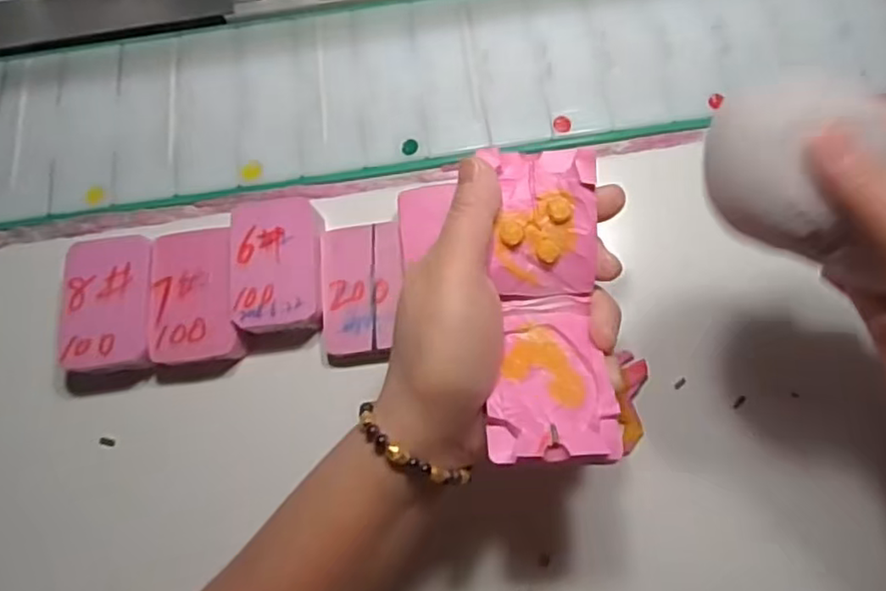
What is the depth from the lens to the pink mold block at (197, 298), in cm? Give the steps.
Edge pixels: (194, 230), (194, 367)
True size across the line of sight ≈ 7.6 cm
Apparent size = 367 − 230 = 137 px
Focal length ≈ 640 px
Depth = focal length × true size / apparent size = 640 × 7.6 / 137 = 35.5 cm
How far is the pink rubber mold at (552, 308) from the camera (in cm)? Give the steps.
Edge pixels: (552, 152), (554, 462)
True size across the line of sight ≈ 13.6 cm
Apparent size = √((554 − 552)² + (462 − 152)²) = 310 px
Depth = focal length × true size / apparent size = 640 × 13.6 / 310 = 28.1 cm
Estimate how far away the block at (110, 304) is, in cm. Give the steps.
Edge pixels: (106, 237), (102, 374)
True size across the line of sight ≈ 7.6 cm
Apparent size = √((106 − 102)² + (374 − 237)²) = 137 px
Depth = focal length × true size / apparent size = 640 × 7.6 / 137 = 35.5 cm
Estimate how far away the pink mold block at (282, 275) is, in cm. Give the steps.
Edge pixels: (276, 198), (276, 333)
True size across the line of sight ≈ 7.5 cm
Apparent size = 333 − 198 = 135 px
Depth = focal length × true size / apparent size = 640 × 7.5 / 135 = 35.6 cm
